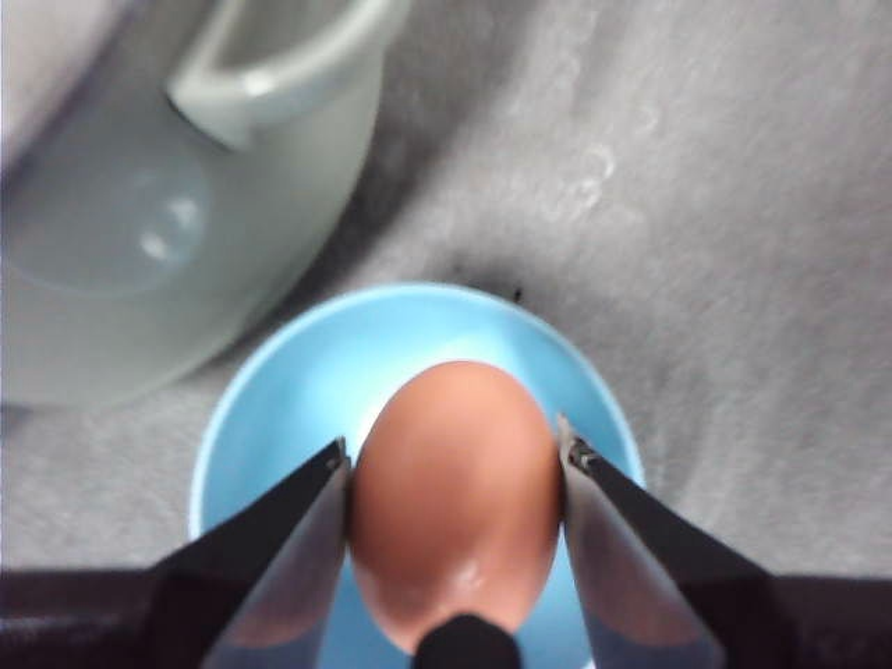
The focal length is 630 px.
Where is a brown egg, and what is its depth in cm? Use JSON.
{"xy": [456, 480], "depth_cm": 11.0}
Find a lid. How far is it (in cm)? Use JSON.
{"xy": [53, 38], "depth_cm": 10.0}
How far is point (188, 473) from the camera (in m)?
0.232
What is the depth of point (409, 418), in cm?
11.8
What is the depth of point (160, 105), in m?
0.114
